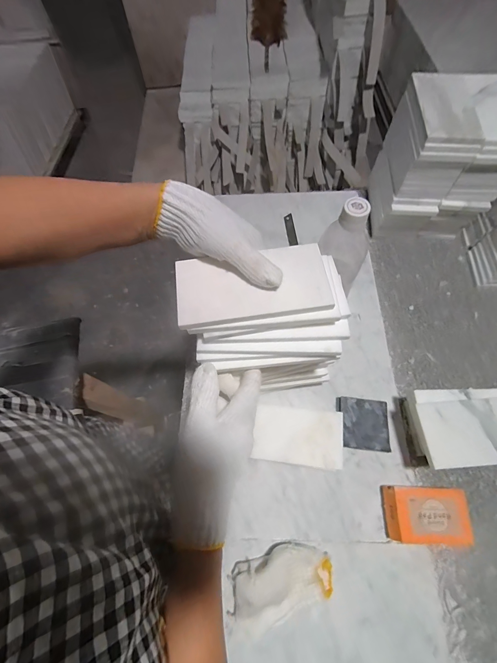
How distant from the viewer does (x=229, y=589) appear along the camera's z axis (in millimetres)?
376

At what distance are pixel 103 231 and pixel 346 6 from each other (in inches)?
56.35

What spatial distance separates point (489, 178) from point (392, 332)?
0.273m

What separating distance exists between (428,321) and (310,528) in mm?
376

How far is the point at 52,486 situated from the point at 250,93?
5.184ft

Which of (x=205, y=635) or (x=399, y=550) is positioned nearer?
(x=205, y=635)

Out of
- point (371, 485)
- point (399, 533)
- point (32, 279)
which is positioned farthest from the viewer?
point (32, 279)

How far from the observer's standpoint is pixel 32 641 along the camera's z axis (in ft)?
0.409

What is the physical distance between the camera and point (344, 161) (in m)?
1.433

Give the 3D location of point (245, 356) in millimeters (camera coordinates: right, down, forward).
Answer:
(-3, 27, 328)

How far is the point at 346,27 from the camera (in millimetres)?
1143

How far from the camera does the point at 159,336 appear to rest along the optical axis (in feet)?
4.678

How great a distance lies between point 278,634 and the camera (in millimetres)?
356

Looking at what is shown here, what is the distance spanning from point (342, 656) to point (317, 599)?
0.062 meters

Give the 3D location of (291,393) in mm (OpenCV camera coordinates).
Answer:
(66, 94, 470)

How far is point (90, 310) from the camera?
1501 millimetres

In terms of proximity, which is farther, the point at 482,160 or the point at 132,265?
the point at 132,265

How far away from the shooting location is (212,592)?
233mm

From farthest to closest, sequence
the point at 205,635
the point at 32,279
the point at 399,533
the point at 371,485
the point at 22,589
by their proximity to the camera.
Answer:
the point at 32,279
the point at 371,485
the point at 399,533
the point at 205,635
the point at 22,589

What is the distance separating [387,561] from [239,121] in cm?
153.2

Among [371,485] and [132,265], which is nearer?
[371,485]

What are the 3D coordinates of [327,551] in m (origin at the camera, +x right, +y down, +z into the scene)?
(0.098, 0.272, 0.382)

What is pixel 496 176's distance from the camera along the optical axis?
1.545 ft
